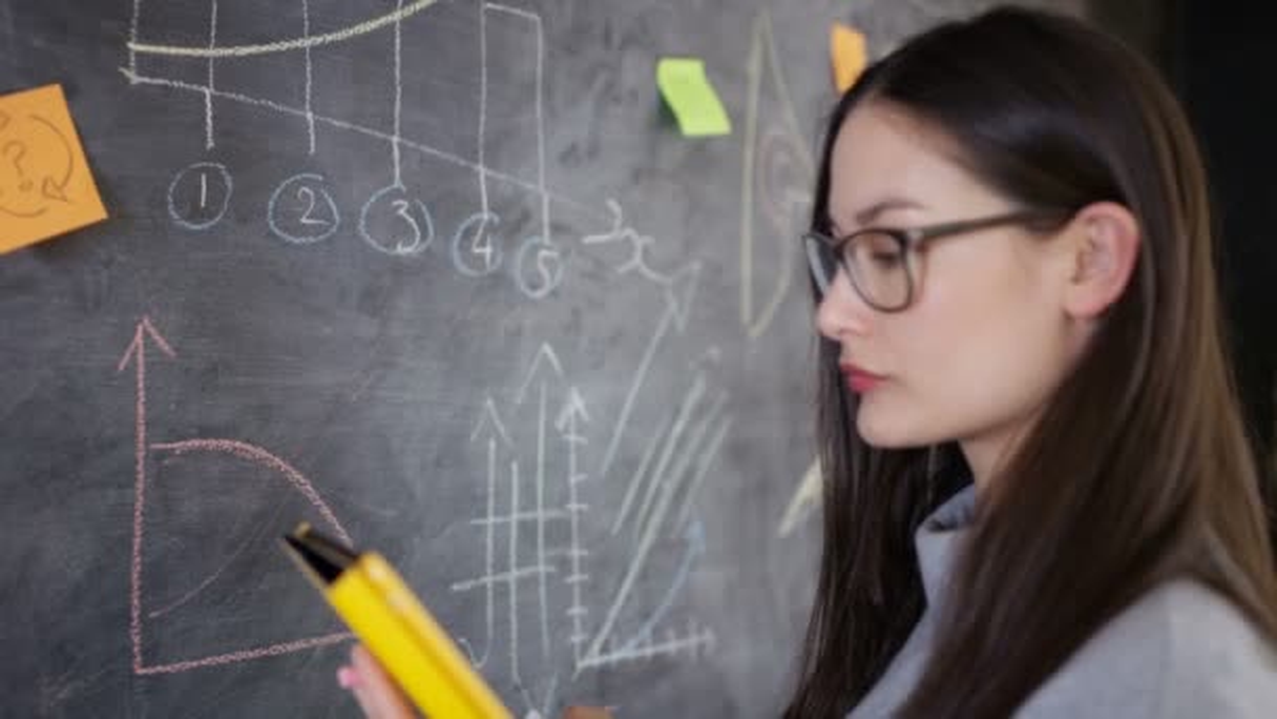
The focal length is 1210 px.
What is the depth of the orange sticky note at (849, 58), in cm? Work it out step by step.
Endpoints: (836, 22), (844, 92)
Physical span ≈ 9.0 cm
Span in pixels = √((844 − 836)² + (92 − 22)²) = 70 px
Depth = focal length × physical span ÷ span in pixels = 1210 × 9.0 ÷ 70 = 155.6 cm
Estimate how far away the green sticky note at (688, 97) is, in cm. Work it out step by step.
Endpoints: (671, 57), (709, 137)
Physical span ≈ 9.7 cm
Span in pixels = √((709 − 671)² + (137 − 57)²) = 89 px
Depth = focal length × physical span ÷ span in pixels = 1210 × 9.7 ÷ 89 = 131.9 cm
